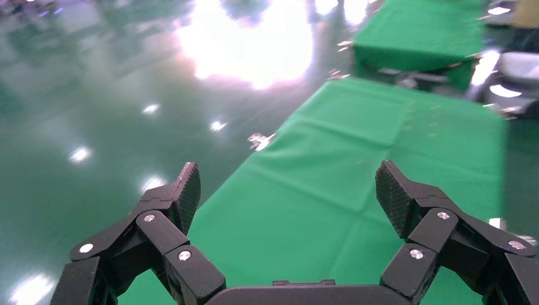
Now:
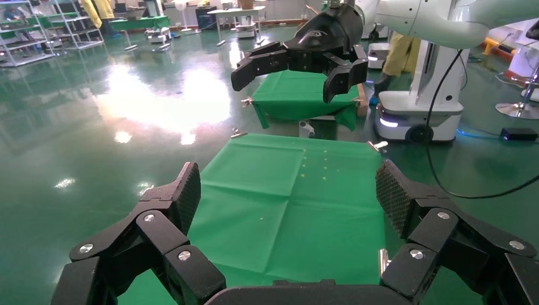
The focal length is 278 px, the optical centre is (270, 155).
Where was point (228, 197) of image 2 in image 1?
[326, 136]
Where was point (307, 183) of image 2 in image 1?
[410, 137]
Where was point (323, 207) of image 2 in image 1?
[428, 163]
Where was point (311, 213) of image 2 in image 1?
[414, 167]
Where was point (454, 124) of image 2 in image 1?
out of view
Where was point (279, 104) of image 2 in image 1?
[380, 51]
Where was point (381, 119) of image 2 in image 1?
[491, 86]
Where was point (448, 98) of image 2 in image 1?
out of view
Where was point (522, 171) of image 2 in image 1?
out of view
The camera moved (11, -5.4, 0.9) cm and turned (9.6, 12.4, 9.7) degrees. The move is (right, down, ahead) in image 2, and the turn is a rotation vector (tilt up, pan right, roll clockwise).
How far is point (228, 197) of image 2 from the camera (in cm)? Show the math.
Same point in image 1: (326, 136)
Lens distortion: small
Corrected for the turn = (326, 136) rotated by (-9.6, -12.4, -9.7) degrees = (265, 179)
Disparity in x = 265 − 228 = 37 px
Pixels from centre = 265 − 270 = -5 px
Depth = (focal length × move right − pixels from centre × move ahead) / disparity = (278 × 11 − (-5) × 0.9) / 37 = (3058 − (-4.5)) / 37 = 3062.5 / 37 = 82.8 cm
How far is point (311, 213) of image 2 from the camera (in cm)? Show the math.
Same point in image 1: (414, 167)
Lens distortion: small
Corrected for the turn = (414, 167) rotated by (-9.6, -12.4, -9.7) degrees = (350, 193)
Disparity in x = 350 − 311 = 39 px
Pixels from centre = 350 − 270 = 80 px
Depth = (focal length × move right − pixels from centre × move ahead) / disparity = (278 × 11 − 80 × 0.9) / 39 = (3058 − 72) / 39 = 2986 / 39 = 76.6 cm
